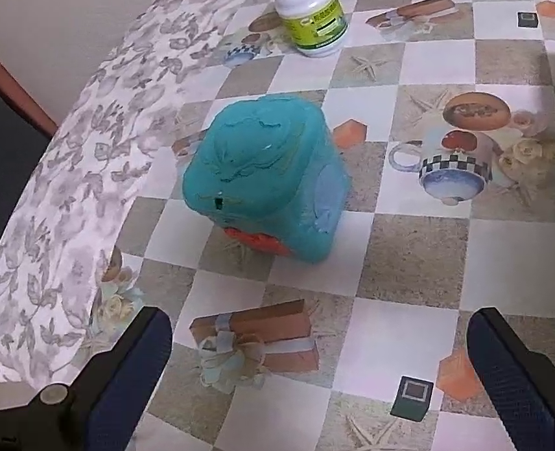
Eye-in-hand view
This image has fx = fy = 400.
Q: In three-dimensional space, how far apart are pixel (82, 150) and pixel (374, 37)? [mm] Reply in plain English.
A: From pixel (82, 150) to pixel (374, 37) it is 410 millimetres.
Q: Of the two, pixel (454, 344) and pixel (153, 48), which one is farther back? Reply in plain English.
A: Of pixel (454, 344) and pixel (153, 48), the camera is farther from pixel (153, 48).
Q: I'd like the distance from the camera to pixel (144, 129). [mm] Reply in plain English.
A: The distance from the camera to pixel (144, 129) is 452 millimetres.
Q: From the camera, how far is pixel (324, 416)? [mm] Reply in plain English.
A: Pixel (324, 416) lies at roughly 220 millimetres from the camera.
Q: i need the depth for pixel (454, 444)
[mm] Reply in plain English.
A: Pixel (454, 444) has a depth from the camera of 179 millimetres.
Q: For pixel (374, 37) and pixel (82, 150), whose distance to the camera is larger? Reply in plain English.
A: When pixel (374, 37) and pixel (82, 150) are compared by camera distance, the farther is pixel (82, 150).
